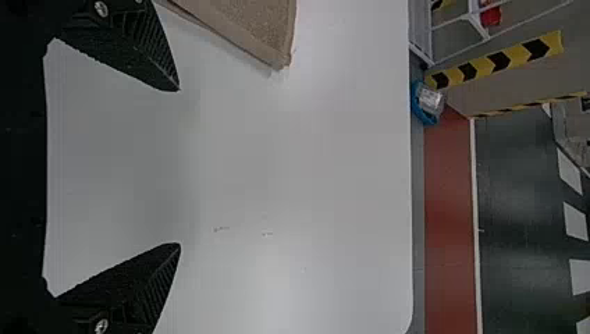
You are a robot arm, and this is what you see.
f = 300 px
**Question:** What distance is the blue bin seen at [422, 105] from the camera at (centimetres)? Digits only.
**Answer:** 209.0

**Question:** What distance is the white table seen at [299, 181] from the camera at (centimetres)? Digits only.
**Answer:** 33.7

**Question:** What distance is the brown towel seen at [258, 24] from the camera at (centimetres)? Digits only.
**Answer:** 31.2

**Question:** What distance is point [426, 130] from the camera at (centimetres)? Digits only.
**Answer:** 225.6

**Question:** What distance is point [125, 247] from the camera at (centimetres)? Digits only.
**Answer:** 22.1

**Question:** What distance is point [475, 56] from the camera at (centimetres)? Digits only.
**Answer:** 204.5

